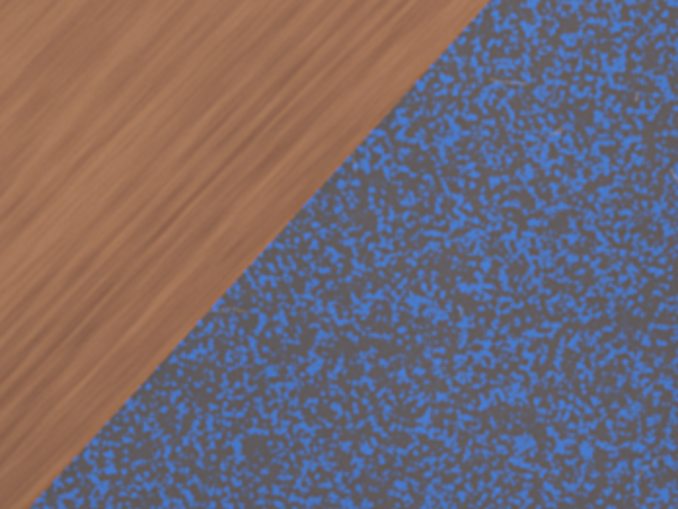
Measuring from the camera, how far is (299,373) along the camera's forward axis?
0.220m

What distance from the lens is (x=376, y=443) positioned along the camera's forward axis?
0.721ft

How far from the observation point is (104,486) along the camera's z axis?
223 mm

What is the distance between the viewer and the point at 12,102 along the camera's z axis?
0.220 metres

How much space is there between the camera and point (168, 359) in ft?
0.724

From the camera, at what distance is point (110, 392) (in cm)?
22.2

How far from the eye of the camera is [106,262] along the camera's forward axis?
8.70 inches

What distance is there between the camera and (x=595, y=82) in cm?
21.4

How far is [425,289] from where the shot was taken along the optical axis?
21.8 centimetres
